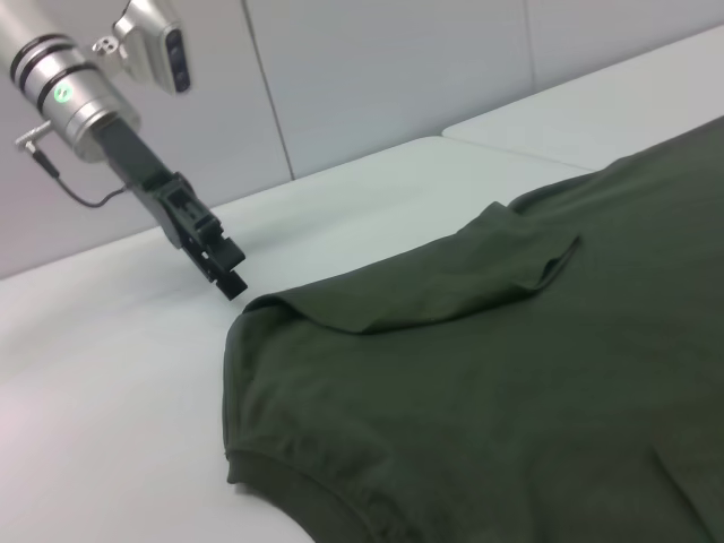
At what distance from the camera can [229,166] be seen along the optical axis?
0.858m

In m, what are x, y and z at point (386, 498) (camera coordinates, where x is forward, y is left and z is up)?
(0.322, -0.008, -0.105)

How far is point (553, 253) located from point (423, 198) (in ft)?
0.761

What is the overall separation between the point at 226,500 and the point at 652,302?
279 mm

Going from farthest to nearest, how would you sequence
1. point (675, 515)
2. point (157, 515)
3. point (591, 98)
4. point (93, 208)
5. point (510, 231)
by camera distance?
point (591, 98) → point (93, 208) → point (510, 231) → point (157, 515) → point (675, 515)

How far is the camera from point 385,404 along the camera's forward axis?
39.0 centimetres

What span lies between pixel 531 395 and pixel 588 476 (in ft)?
0.221

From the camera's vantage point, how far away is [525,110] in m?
0.948

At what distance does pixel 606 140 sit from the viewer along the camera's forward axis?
29.70 inches

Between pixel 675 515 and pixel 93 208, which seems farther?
pixel 93 208

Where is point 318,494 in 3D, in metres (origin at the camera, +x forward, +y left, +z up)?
(0.339, 0.025, -0.109)

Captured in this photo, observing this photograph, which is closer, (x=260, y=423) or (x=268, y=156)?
(x=260, y=423)

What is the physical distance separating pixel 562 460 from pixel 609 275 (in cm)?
19.1

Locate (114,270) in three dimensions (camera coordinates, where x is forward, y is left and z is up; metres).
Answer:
(0.725, 0.267, 0.003)

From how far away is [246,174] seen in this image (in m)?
0.870

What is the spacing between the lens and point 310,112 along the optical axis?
0.886m

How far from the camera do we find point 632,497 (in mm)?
292

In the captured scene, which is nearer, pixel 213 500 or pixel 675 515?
pixel 675 515

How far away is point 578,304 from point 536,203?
0.187 meters

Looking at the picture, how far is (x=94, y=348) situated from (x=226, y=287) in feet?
0.387

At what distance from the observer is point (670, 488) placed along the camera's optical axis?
29.2 cm

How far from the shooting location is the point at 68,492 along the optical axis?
40.0 centimetres

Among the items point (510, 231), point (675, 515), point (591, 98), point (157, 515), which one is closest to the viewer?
point (675, 515)
